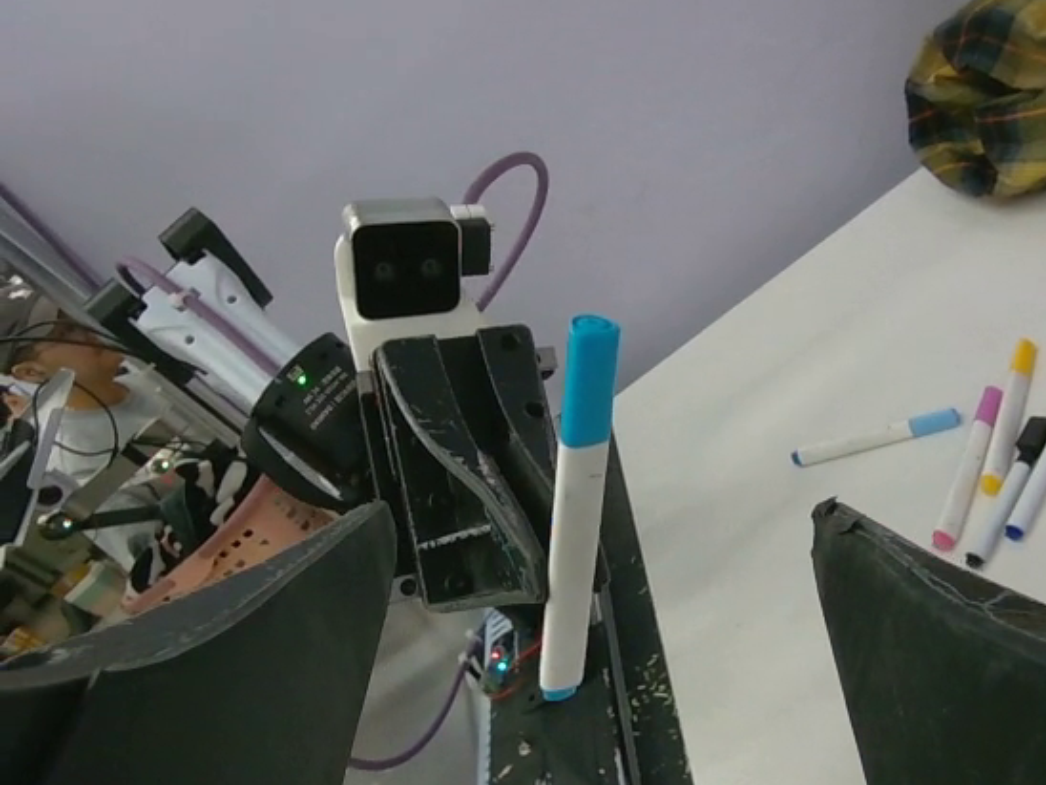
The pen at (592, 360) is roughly 0.5 inches across.
